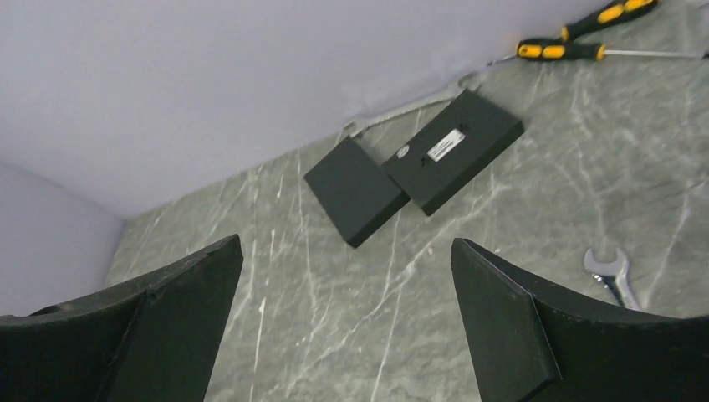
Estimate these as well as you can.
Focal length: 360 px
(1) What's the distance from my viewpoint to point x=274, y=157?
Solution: I'd say 689 mm.
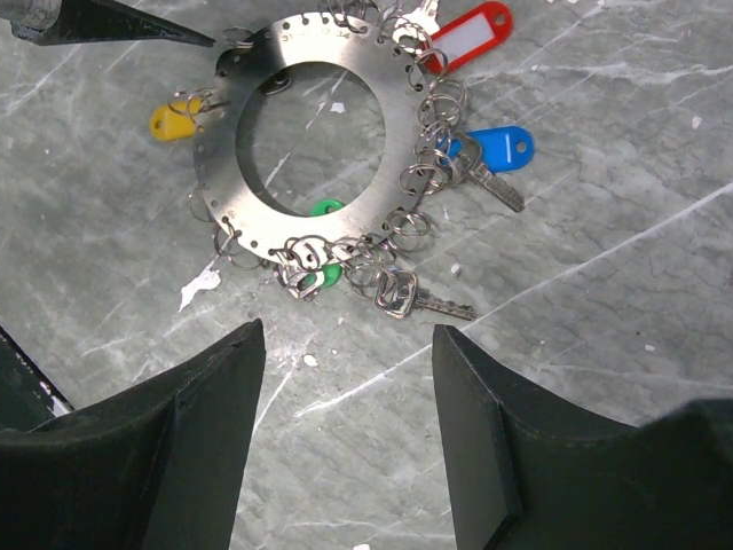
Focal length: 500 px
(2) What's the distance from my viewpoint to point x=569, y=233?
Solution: I'd say 244 mm.
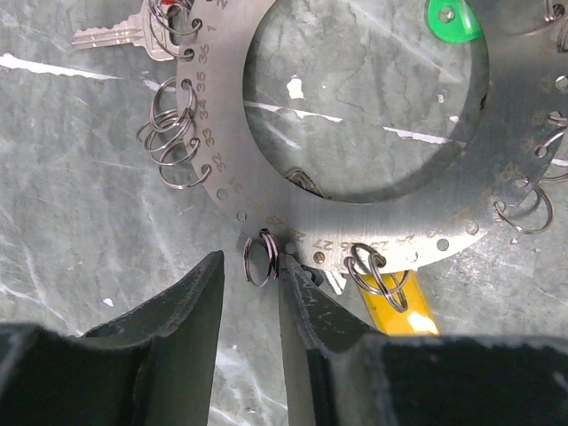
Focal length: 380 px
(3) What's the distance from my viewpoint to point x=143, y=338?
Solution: I'd say 70 mm.
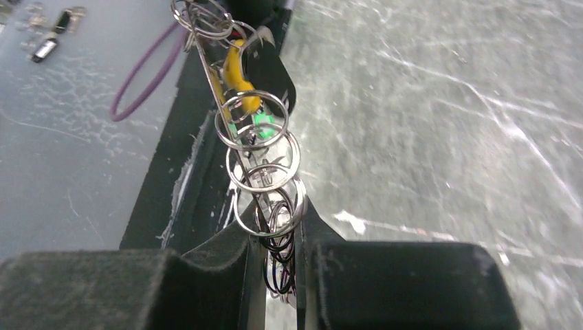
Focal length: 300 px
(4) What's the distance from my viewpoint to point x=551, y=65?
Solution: I'd say 301 mm.
